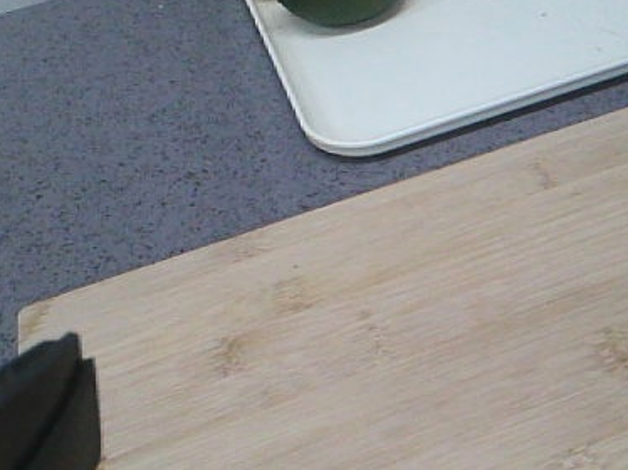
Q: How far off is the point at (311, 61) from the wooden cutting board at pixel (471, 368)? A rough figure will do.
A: Approx. 0.24m.
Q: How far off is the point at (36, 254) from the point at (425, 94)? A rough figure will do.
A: Approx. 0.21m.
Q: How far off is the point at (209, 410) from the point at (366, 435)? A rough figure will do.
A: Approx. 0.06m.
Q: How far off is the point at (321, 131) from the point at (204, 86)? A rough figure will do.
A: Approx. 0.09m.
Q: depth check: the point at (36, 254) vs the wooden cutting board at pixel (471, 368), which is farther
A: The point at (36, 254).
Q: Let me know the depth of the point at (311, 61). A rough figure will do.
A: Approx. 0.47m.
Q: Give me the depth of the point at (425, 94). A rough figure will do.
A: Approx. 0.43m.
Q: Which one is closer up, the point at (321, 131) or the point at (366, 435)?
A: The point at (366, 435).
